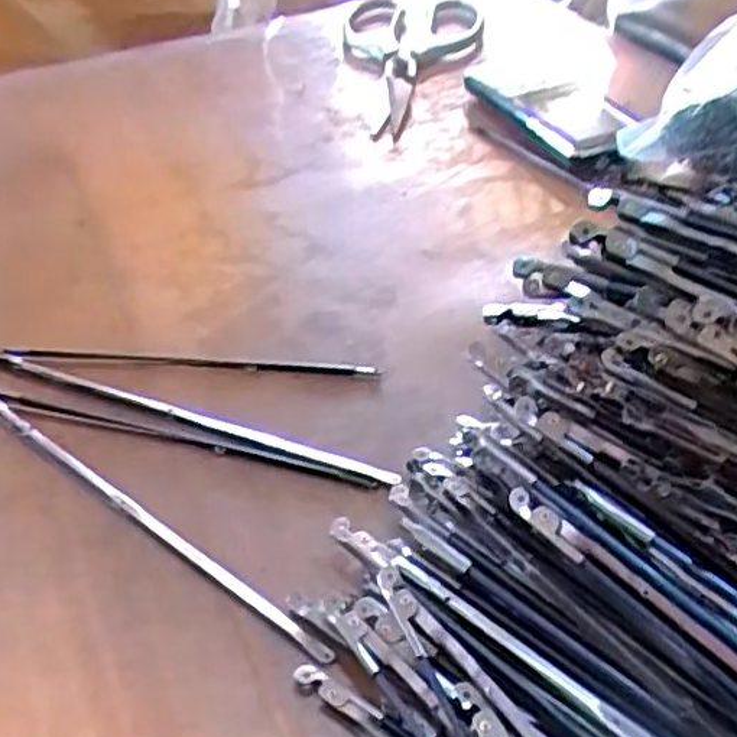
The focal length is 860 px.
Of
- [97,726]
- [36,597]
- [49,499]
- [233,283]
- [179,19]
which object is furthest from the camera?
[179,19]

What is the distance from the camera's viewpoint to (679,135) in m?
0.426

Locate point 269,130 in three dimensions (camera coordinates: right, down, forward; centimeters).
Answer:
(-6.0, -14.4, 52.2)

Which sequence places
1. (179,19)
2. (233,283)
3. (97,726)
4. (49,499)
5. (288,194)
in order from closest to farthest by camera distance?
(97,726)
(49,499)
(233,283)
(288,194)
(179,19)

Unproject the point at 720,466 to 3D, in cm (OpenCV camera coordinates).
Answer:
(9.2, 2.5, 22.5)

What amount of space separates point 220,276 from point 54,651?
18.9cm

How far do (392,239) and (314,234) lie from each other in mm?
38

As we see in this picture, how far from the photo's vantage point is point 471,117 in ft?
1.661

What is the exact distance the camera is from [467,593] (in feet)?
0.810

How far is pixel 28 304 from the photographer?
0.387m

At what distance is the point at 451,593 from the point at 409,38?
18.84 inches

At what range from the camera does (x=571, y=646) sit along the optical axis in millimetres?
230

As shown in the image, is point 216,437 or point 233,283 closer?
point 216,437

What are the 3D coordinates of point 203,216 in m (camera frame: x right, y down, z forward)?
(-0.087, -0.080, 0.454)

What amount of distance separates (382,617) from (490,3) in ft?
1.878

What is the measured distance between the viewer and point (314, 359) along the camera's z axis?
0.350m

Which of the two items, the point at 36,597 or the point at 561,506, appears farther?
the point at 36,597

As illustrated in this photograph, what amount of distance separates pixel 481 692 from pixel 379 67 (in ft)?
1.458

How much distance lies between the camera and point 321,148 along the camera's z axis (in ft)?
1.618

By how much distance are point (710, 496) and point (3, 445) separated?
0.246 metres

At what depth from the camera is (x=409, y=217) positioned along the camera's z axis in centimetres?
43.2

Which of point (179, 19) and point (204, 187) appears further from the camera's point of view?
point (179, 19)

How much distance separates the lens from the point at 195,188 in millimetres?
459
